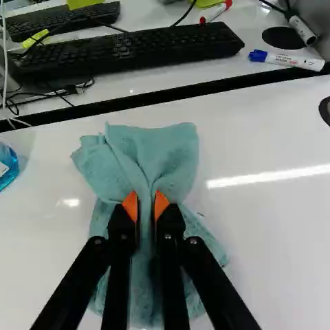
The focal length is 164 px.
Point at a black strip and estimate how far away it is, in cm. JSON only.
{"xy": [193, 93], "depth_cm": 30.2}
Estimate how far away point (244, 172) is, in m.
0.219
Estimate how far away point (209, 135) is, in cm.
25.1
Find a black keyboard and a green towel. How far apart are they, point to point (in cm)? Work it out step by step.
Black keyboard: pixel (131, 51), depth ≈ 31.3 cm
Green towel: pixel (152, 151), depth ≈ 17.8 cm
Gap in the image plane ≈ 21.0 cm
Depth gap = 31.3 - 17.8 = 13.5 cm
Straight-line distance = √(gap in the image plane² + depth gap²) = √(21.0² + 13.5²) = 25.0 cm
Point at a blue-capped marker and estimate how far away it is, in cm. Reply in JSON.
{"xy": [286, 60], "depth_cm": 28.4}
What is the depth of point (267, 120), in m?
0.251
